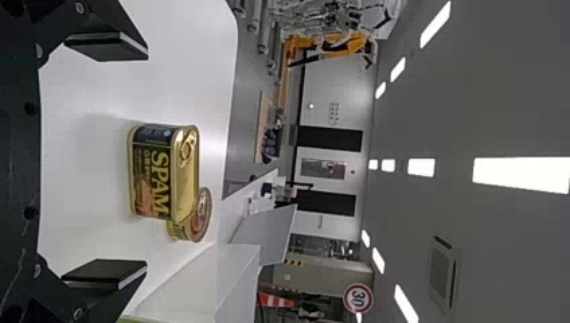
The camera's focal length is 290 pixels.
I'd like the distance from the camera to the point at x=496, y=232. The point at x=496, y=232 sits about 2840 mm away.
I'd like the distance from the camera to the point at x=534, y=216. The point at x=534, y=216 sits about 2400 mm away.
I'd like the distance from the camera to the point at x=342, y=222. The point at x=342, y=222 sits about 9715 mm away.
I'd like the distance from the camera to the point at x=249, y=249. The point at x=249, y=249 sits about 541 mm away.
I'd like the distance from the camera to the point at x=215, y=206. The point at x=215, y=206 sits about 554 mm away.
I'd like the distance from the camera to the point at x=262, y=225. The point at x=262, y=225 sits about 1111 mm away.
